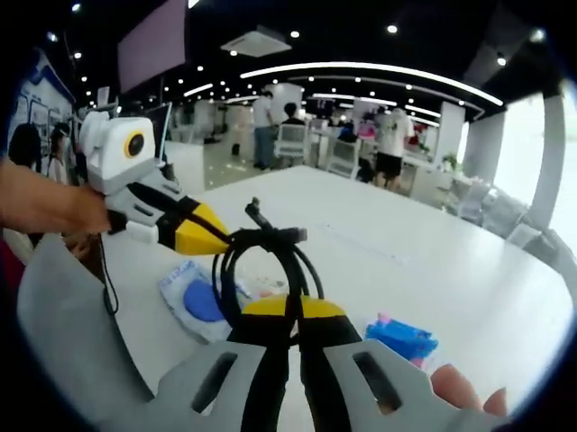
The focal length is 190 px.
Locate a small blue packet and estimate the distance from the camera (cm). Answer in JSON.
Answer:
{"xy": [401, 340], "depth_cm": 21.0}

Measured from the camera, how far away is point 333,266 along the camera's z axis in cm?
42.1

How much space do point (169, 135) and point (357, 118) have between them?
4464 millimetres

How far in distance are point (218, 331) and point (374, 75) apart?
5.570 meters

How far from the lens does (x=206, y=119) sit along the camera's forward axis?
467.5cm

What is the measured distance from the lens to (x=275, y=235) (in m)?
0.141

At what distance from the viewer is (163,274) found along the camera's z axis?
0.333 m

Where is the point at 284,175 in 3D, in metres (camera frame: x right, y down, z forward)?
(-0.044, -0.208, 1.044)

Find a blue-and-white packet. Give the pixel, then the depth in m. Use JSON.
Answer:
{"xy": [200, 301], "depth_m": 0.282}

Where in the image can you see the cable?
(266, 261)

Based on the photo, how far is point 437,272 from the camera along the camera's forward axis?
0.396 m

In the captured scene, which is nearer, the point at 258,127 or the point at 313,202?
the point at 313,202

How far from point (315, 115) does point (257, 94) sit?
2.714 m

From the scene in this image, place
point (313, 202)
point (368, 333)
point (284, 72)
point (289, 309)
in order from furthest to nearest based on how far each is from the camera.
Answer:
point (284, 72) → point (313, 202) → point (368, 333) → point (289, 309)

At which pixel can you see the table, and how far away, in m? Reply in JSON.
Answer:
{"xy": [433, 270], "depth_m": 0.404}

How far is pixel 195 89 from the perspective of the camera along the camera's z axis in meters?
4.313

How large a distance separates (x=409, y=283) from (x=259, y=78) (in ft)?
19.641

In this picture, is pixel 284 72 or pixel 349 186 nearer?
pixel 349 186

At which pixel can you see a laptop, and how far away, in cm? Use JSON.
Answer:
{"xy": [160, 121], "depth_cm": 57.1}

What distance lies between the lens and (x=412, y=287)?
1.164ft

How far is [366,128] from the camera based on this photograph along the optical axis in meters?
2.909

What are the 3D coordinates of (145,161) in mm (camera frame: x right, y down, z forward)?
(-151, -53, 149)
